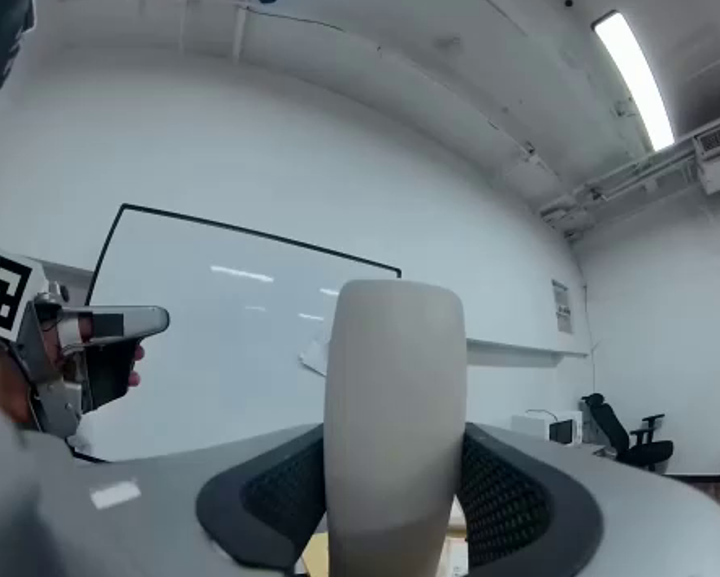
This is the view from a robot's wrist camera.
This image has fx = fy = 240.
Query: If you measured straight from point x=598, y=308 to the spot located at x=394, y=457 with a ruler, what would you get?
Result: 3.53 metres
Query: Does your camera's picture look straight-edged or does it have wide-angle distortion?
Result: Strong wide-angle distortion.
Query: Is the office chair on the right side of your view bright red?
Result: No, it's black.
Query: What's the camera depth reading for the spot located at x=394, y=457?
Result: I'd estimate 0.07 metres.
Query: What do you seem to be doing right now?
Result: I seem to be gripping a pale, rounded upright object between my two fingers.
